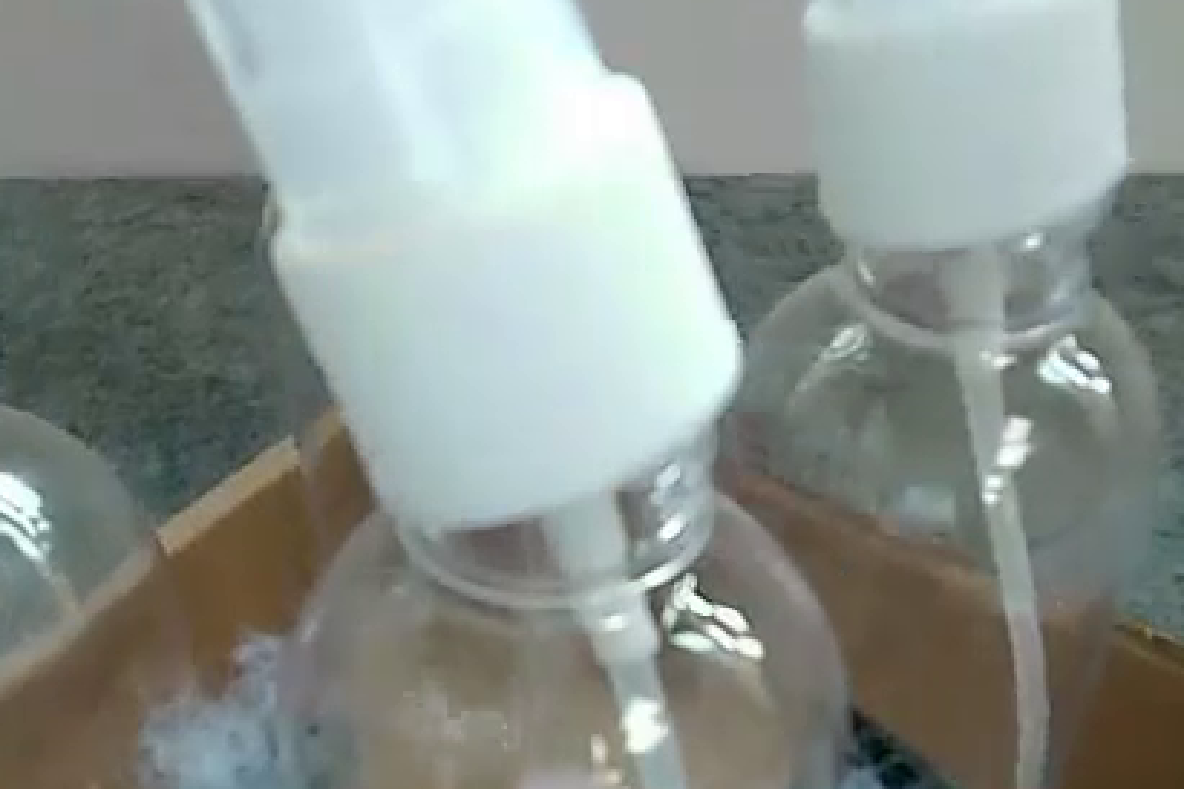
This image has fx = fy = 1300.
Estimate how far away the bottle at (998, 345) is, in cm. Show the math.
Physical span ≈ 3.5 cm
Edge pixels: (773, 313), (1146, 367)
Span in pixels = √((1146 − 773)² + (367 − 313)²) = 377 px
Distance = focal length × physical span ÷ span in pixels = 1300 × 3.5 ÷ 377 = 12.1 cm
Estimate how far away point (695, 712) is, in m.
0.084
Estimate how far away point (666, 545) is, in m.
0.081
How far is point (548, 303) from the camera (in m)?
0.066
